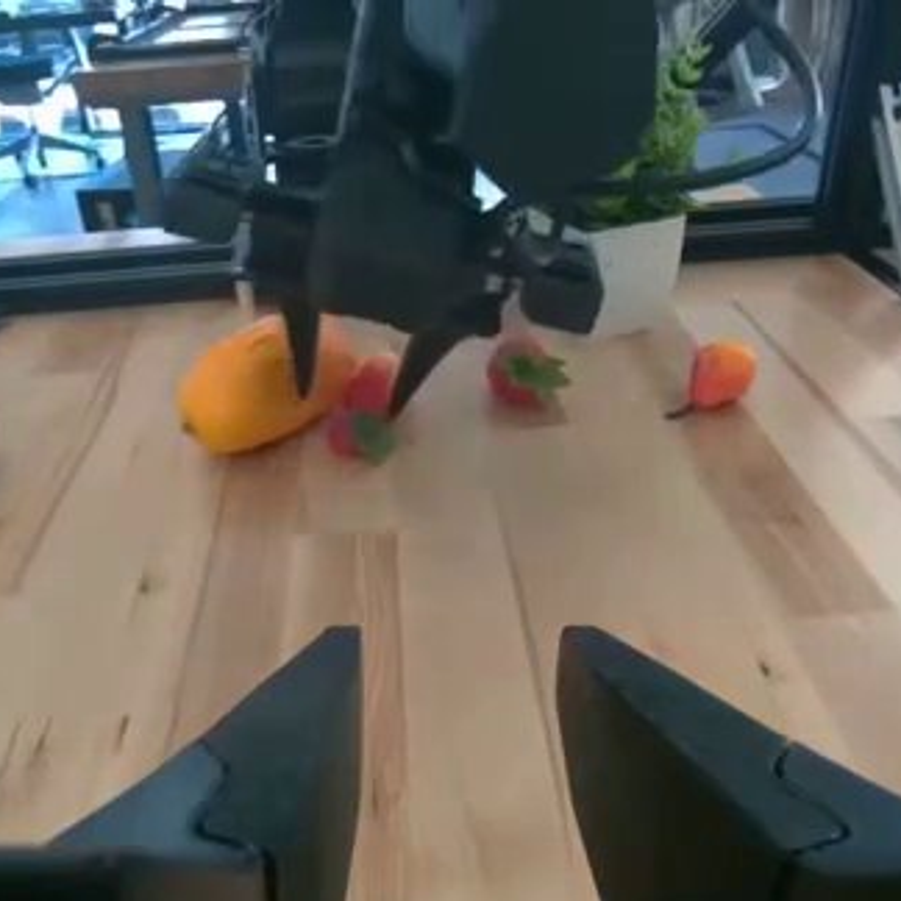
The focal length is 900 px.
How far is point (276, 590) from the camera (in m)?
0.35
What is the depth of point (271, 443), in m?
0.45
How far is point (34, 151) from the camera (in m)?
3.61
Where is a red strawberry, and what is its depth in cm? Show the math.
Position in the image: (360, 432)
Edge pixels: (326, 427), (397, 443)
Size in pixels = √((397 − 326)² + (443 − 427)²) = 73 px
True size ≈ 3.5 cm
Distance = focal length × true size ÷ size in pixels = 900 × 3.5 ÷ 73 = 43.2 cm
